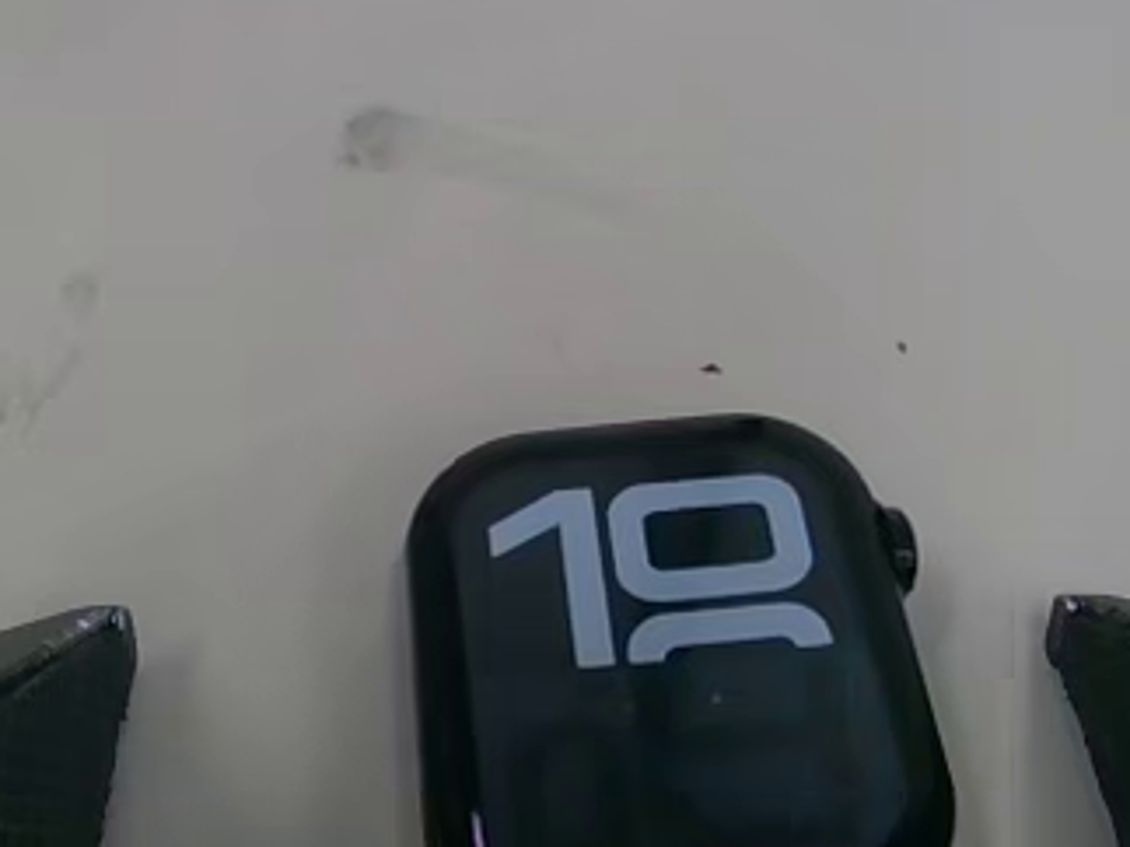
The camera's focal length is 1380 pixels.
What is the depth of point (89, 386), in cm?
12.0
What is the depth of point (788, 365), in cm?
11.8
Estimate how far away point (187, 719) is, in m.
0.10
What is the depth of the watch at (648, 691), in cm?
9.6
